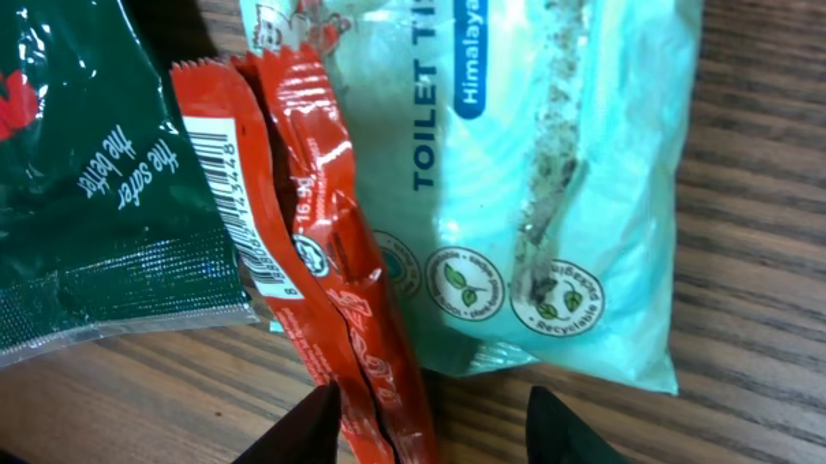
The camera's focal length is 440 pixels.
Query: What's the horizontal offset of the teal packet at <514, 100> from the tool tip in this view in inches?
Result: 0.4 inches right
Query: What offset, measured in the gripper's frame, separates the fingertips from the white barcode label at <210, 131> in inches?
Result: 1.3 inches left, 2.3 inches up, 0.2 inches back
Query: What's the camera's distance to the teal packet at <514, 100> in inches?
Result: 2.3 inches
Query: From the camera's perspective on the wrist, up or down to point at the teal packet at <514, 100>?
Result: up
